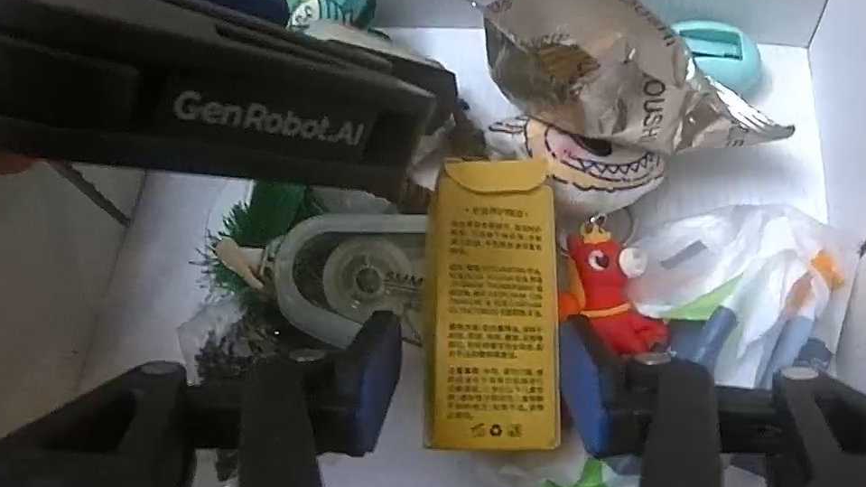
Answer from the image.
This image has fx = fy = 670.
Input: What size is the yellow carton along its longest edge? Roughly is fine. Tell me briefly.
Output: Roughly 73mm at its longest.
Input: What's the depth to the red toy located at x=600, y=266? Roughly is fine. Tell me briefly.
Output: It's roughly 183mm from the lens.
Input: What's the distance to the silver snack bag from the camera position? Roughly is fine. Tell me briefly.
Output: It's 183mm away.
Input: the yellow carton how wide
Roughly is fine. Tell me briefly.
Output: Something like 32mm.
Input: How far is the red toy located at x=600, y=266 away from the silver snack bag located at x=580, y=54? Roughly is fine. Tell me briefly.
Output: I'd say 59mm.
